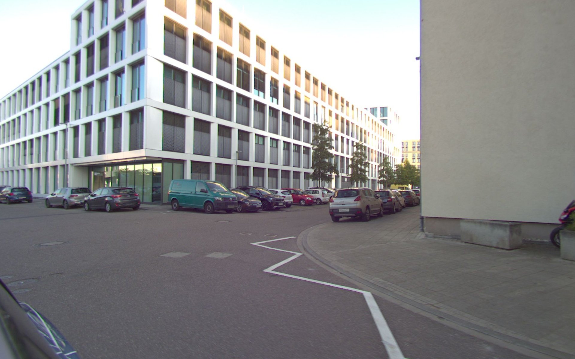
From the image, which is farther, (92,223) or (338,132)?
(338,132)

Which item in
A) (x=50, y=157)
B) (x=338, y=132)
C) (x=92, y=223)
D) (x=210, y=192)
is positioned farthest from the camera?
(x=338, y=132)

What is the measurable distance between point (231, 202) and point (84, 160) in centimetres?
1757

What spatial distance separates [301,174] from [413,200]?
670 inches

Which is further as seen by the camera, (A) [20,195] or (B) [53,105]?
(B) [53,105]

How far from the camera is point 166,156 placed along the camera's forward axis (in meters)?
21.8

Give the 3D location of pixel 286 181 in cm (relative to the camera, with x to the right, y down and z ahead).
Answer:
(36, 32, 3635)

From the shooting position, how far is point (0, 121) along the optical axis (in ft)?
152

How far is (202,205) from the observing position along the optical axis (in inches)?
678

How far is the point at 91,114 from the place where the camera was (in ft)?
88.9

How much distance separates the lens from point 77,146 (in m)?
28.1

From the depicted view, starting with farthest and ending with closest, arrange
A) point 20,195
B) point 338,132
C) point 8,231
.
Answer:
point 338,132 → point 20,195 → point 8,231

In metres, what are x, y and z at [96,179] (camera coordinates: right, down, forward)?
(-15.88, 0.07, 25.39)

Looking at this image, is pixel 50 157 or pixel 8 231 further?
pixel 50 157

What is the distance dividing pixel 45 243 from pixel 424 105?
36.6 ft

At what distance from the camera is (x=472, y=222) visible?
7665 millimetres

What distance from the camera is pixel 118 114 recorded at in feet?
75.2

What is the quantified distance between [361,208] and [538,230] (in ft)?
21.4

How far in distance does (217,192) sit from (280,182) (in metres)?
18.0

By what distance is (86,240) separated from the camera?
26.3 ft

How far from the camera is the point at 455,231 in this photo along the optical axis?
8704 mm

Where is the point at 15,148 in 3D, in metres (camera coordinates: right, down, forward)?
(-37.23, -4.07, 41.54)

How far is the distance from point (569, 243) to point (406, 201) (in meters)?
19.5
